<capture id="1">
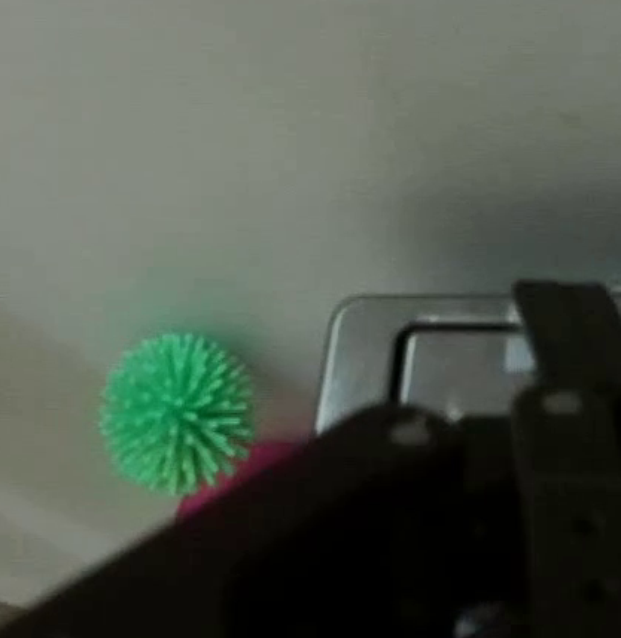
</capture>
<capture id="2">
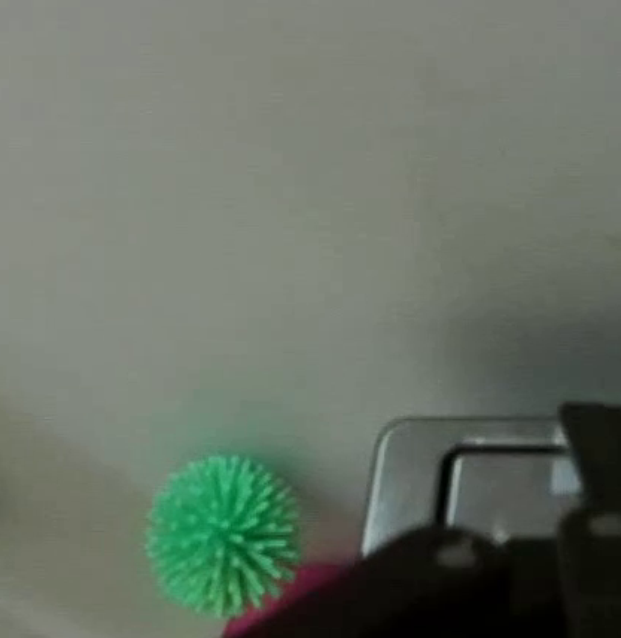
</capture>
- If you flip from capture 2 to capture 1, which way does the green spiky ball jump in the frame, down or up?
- Up
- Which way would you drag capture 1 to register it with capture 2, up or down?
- Down
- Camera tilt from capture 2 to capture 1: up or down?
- Down
